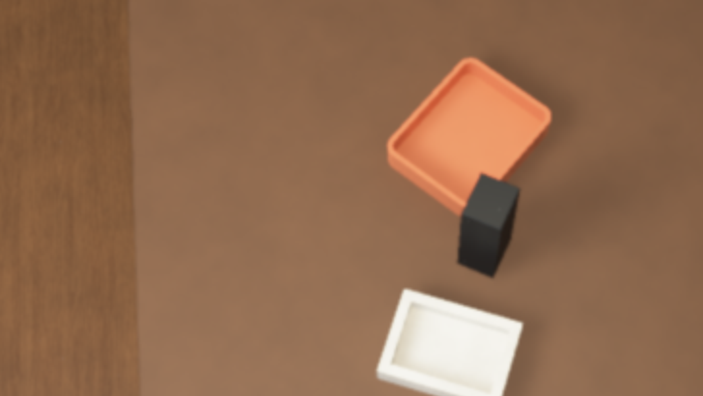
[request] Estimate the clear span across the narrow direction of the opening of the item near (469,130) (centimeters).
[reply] 9
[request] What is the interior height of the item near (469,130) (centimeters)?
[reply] 2
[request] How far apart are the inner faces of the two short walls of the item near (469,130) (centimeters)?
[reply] 12
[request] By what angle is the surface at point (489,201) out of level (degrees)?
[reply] 0
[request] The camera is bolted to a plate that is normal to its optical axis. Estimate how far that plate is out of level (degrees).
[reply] 25
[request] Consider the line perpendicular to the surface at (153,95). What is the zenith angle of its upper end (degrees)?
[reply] 0
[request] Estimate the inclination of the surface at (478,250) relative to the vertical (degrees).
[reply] 0
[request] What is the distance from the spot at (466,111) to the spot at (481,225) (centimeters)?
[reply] 19
